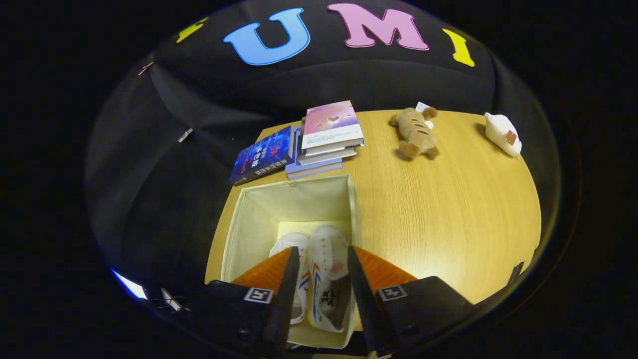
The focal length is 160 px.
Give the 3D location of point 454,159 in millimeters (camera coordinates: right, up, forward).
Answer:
(372, 87, 351)

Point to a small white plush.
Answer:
(503, 133)

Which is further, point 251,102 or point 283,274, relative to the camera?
point 251,102

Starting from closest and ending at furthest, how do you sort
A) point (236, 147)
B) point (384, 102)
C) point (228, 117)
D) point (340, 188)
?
point (340, 188), point (384, 102), point (228, 117), point (236, 147)

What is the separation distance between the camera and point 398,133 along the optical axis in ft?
1.532

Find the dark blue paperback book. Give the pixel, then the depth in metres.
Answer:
[261, 155], 0.491 metres

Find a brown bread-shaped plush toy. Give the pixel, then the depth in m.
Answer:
(414, 133), 0.370 m

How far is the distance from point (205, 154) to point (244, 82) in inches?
20.12

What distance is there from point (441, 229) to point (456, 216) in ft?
0.172

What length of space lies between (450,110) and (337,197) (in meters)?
0.771

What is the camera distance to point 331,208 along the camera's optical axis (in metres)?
0.295

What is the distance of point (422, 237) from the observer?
28.6cm

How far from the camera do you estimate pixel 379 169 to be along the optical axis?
16.24 inches

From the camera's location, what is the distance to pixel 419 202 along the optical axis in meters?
0.329

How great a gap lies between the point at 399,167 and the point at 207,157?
0.948 meters

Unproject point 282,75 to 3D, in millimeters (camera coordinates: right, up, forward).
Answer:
(-161, 502, 489)

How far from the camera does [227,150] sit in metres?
0.820

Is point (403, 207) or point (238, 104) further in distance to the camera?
point (238, 104)

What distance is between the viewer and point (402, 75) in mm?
437

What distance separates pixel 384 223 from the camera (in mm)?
333

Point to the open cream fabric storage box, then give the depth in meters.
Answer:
(291, 199), 0.277 meters
